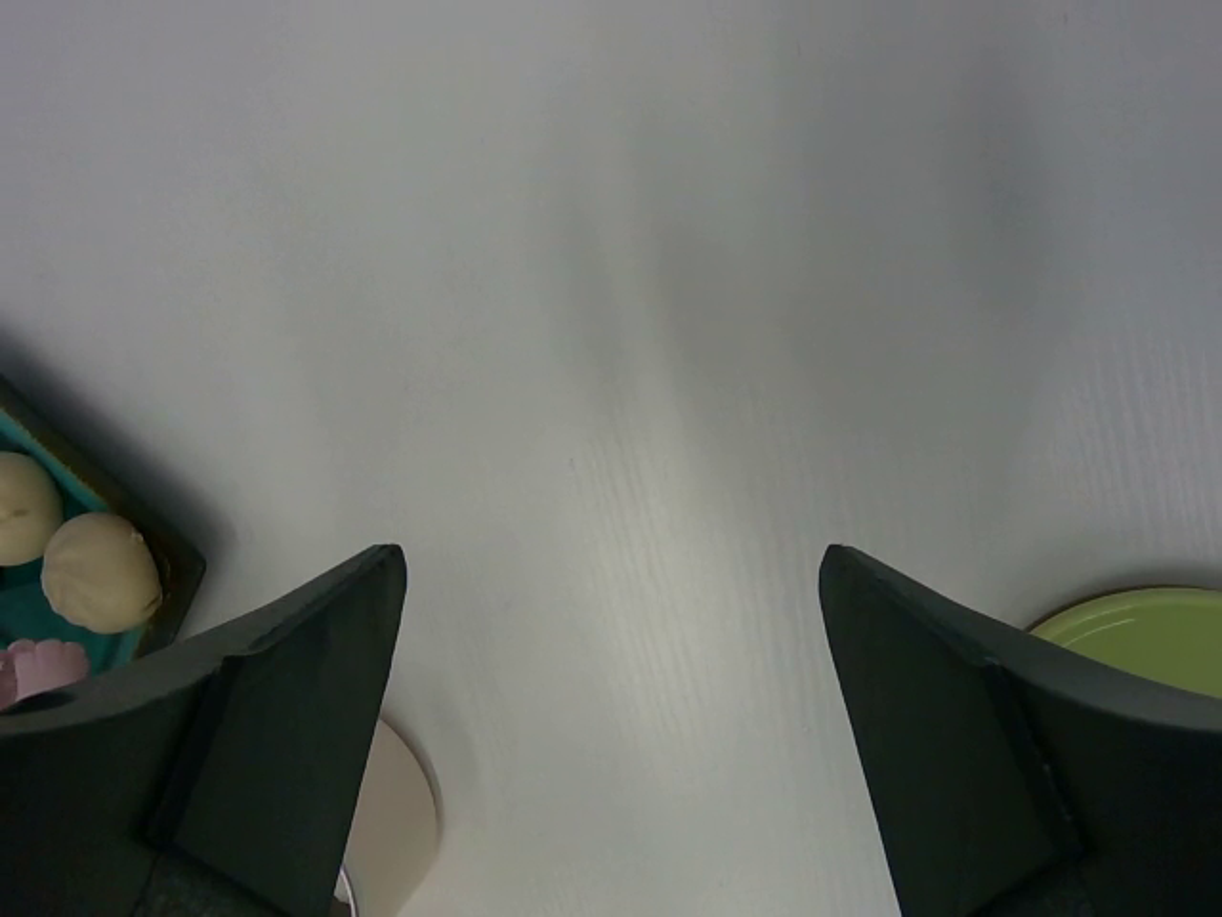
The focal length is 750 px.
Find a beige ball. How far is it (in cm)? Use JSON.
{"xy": [100, 572], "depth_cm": 33.6}
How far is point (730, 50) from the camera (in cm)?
24.0
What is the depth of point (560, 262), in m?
0.274
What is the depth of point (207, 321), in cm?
33.7
